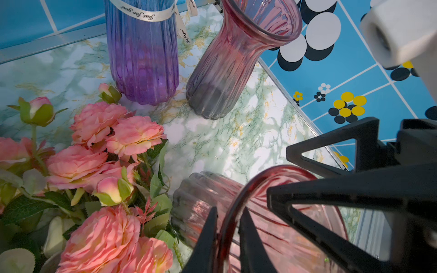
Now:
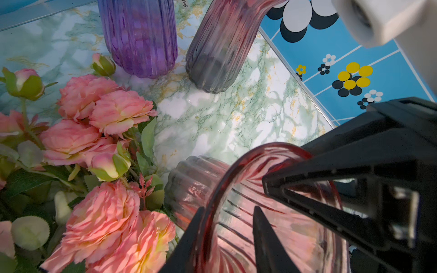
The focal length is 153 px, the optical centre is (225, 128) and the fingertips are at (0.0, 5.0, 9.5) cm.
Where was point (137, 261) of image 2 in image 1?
out of view
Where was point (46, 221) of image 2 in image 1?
[32, 253]
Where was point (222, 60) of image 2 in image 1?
[222, 89]
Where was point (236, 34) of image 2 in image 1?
[236, 66]
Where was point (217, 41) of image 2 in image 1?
[218, 71]
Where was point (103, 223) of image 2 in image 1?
[102, 250]
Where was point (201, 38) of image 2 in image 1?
[202, 69]
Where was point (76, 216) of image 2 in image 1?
[74, 243]
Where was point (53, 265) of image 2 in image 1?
out of view
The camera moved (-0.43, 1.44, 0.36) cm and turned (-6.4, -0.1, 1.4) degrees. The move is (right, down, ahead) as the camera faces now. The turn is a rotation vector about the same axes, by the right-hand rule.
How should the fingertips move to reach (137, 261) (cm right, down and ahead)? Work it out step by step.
Same point in image 1: out of view, so can't triangulate
Depth by eye ≈ 13.7 cm
Right of the camera ≈ -7.9 cm
Down from the camera ≈ 11.2 cm
Offset = (right, down, depth) − fingertips = (-7.9, 11.2, 13.7) − (0.0, 5.0, 9.5) = (-7.9, 6.2, 4.2) cm
Between the fingers? no
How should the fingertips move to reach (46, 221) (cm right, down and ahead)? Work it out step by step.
Same point in image 1: (32, 253)
Lens distortion: small, but non-square pixels can throw off triangulation
Depth by eye ≈ 16.2 cm
Right of the camera ≈ -19.0 cm
Down from the camera ≈ 9.3 cm
Offset = (right, down, depth) − fingertips = (-19.0, 9.3, 16.2) − (0.0, 5.0, 9.5) = (-19.0, 4.3, 6.7) cm
Between the fingers? no
